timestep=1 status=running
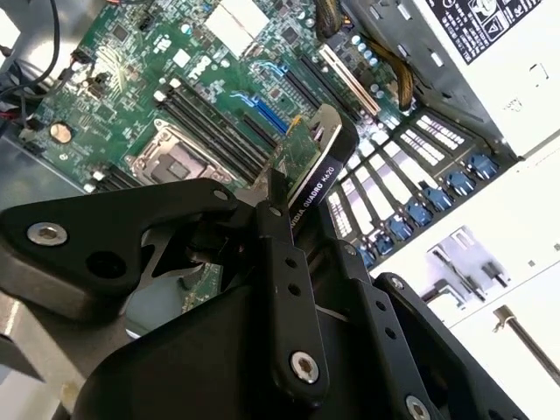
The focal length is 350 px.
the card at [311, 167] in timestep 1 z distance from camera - 136 mm
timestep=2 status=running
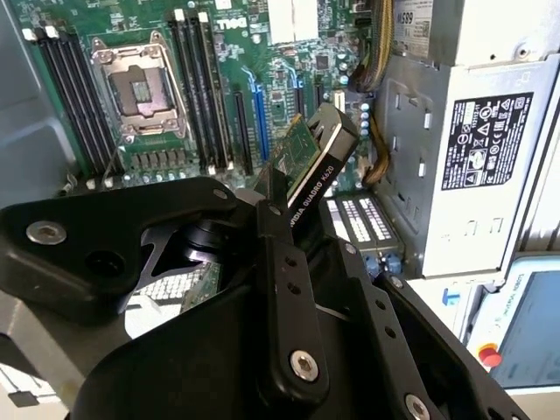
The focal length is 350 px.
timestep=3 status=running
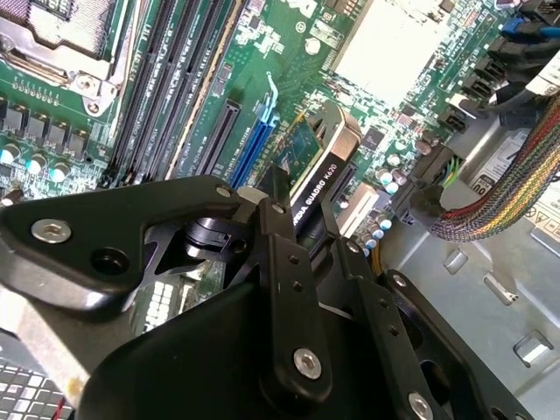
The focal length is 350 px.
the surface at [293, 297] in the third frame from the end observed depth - 81 mm
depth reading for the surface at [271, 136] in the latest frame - 208 mm
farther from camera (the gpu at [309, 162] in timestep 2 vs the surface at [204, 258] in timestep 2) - the gpu at [309, 162] in timestep 2
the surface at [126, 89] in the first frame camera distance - 344 mm
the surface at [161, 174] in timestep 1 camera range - 387 mm
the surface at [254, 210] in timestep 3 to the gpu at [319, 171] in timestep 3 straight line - 32 mm
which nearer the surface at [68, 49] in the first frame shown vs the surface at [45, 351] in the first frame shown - the surface at [45, 351] in the first frame shown
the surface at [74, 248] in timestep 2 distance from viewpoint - 67 mm
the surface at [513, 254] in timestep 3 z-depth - 169 mm
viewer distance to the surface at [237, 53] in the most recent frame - 183 mm
